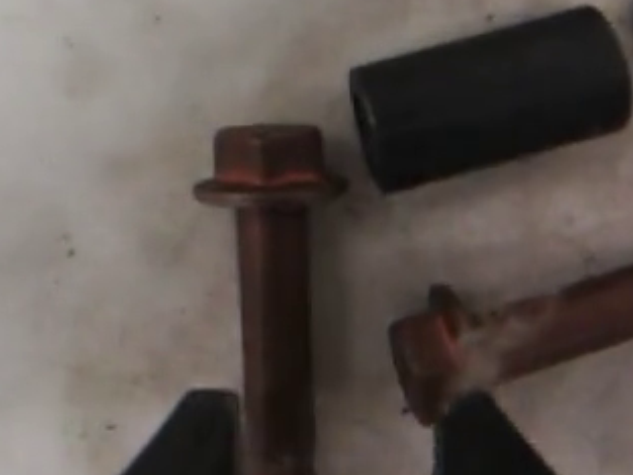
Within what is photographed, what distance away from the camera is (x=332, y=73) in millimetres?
140

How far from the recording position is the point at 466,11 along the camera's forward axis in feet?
0.460

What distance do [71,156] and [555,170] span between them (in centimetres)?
6.9

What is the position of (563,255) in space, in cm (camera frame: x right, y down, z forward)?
(3.6, 0.3, 14.5)

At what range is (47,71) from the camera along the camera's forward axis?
138 millimetres

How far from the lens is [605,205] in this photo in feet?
0.473

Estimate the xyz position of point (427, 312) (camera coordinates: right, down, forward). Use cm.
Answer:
(1.5, 1.0, 13.5)

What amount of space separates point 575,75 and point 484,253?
1.18 inches

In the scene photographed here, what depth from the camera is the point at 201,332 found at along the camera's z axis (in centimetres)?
14.3

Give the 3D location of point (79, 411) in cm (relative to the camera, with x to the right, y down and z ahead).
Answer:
(-3.3, 2.4, 14.3)

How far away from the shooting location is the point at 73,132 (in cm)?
13.9

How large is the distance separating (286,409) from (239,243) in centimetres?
2.3

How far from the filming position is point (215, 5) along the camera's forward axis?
0.453 ft

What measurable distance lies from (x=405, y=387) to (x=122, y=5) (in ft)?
0.216

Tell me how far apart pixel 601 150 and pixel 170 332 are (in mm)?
67

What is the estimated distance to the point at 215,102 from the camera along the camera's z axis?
139mm

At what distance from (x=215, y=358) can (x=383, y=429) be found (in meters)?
0.026

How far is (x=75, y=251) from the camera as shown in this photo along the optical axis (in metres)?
0.140
